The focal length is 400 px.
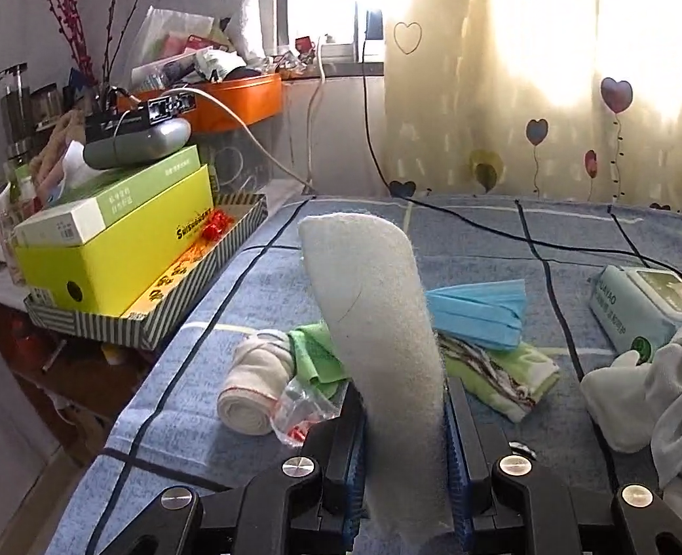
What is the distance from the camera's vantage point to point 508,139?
1.906ft

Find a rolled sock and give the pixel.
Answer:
(255, 388)

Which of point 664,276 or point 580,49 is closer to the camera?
point 664,276

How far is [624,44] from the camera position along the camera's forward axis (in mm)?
477

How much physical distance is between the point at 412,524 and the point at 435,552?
0.12 metres

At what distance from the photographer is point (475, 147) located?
61.3cm

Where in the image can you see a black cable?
[502, 233]

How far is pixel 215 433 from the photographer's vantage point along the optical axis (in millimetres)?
263

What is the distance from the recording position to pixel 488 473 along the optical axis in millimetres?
72

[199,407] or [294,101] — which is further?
[294,101]

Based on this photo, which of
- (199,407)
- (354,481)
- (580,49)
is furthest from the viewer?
(580,49)

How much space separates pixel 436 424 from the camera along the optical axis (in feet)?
0.33

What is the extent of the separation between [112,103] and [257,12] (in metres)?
0.34

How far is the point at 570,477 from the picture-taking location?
206 mm

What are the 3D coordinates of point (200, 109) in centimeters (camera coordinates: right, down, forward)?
(-21.7, -24.6, 54.0)

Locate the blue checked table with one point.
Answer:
(193, 435)

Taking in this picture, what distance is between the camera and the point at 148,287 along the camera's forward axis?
456mm

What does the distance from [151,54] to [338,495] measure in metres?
0.74

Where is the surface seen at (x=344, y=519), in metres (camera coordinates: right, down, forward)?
(-0.001, 0.049, 0.071)

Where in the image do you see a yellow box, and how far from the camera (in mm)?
(122, 248), 401 mm

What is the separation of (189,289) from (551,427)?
0.37 meters

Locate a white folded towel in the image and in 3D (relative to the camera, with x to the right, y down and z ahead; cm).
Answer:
[383, 333], at (1.1, 1.5, 10.6)
